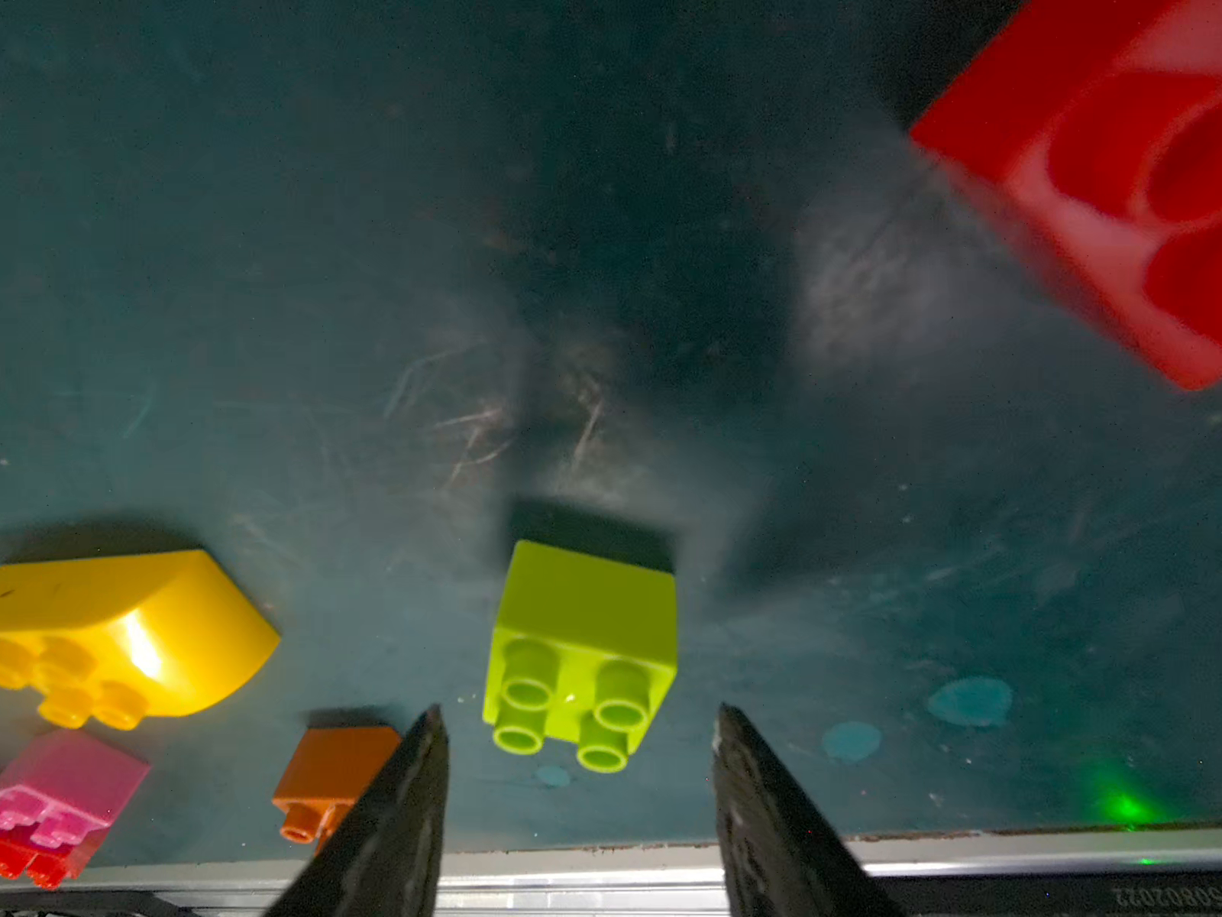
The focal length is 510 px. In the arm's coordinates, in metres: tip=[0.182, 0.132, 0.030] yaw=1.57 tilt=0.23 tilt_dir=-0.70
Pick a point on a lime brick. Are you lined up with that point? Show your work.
Lime brick: at (583, 636)
Going straight down, the gripper lands at: (569, 739)
Gap right in the picture ≈ 0.002 m
Gap up in the picture ≈ 0.024 m
Picture right, in the arm's axes = (cos(yaw), sin(yaw)) = (cos(1.57), sin(1.57)) = (0.001, 1.000)
Picture up, in the arm's axes = (-sin(yaw), cos(yaw)) = (-1.000, 0.001)
Move = gap right * picture right + gap up * picture up = 0.002 * (0.001, 1.000) + 0.024 * (-1.000, 0.001) = (-0.024, 0.002) m
Target = tip + move = (0.182, 0.132) + (-0.024, 0.002) = (0.158, 0.134) m
Distance to move = sqrt((-0.024)^2 + 0.002^2) = 0.024 m
Lined up (within 0.02 m)? 0.024 >= 0.02, so no
